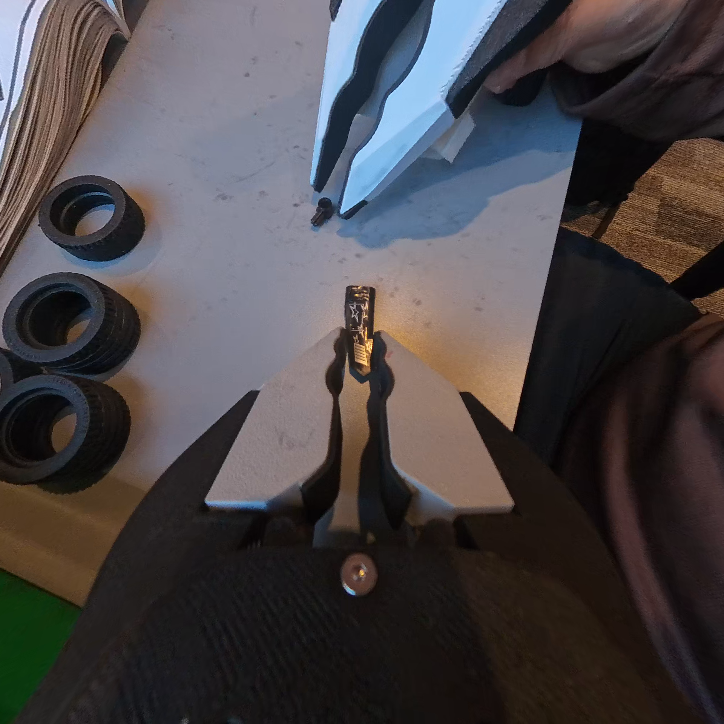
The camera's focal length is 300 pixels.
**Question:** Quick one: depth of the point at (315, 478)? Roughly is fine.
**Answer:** 3 inches.

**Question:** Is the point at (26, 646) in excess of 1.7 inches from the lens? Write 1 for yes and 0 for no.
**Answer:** 1

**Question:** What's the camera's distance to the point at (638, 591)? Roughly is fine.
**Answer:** 6 inches.

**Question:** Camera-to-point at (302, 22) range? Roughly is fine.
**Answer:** 8 inches.

